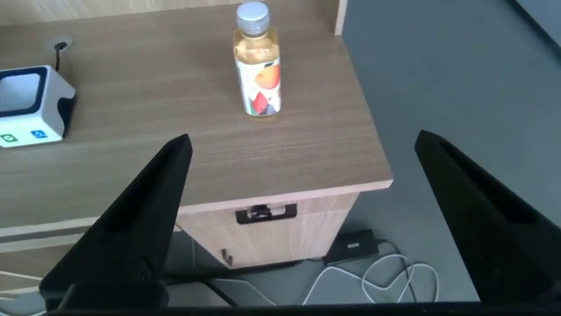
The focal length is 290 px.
<question>Along the camera's viewing axis, how much farther is the spot at (409, 15) than the spot at (448, 96)? Measure in cm.</question>
<answer>35.5 centimeters</answer>
<question>what is distance of the spot at (453, 283) to the camera
Measure in cm.</question>
<answer>104.3 centimeters</answer>
<question>Which is at a greater distance from the camera, the spot at (256, 289) or the spot at (197, 123)?</question>
<answer>the spot at (256, 289)</answer>
<question>Measure how far the spot at (410, 297) and the spot at (448, 96) are from each other. Measure in cm.</question>
<answer>104.4 centimeters</answer>
<question>What's the distance from my viewpoint to the spot at (410, 297)? Measure in cm.</question>
<answer>102.7 centimeters</answer>
<question>What's the range from the camera to the spot at (267, 278)? Measure in cm.</question>
<answer>106.2 centimeters</answer>
